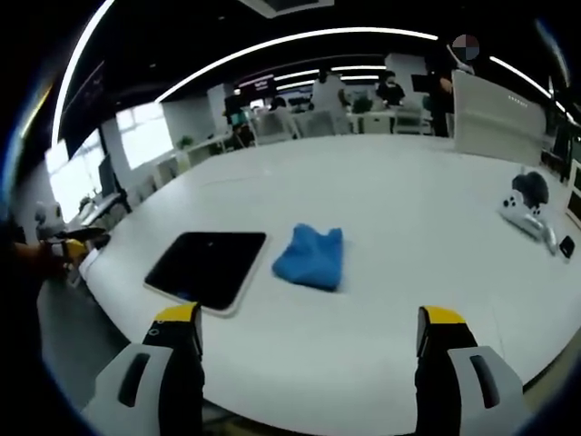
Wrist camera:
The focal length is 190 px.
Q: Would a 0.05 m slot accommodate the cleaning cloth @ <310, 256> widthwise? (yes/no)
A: No
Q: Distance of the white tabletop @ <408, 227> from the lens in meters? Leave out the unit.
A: 0.281
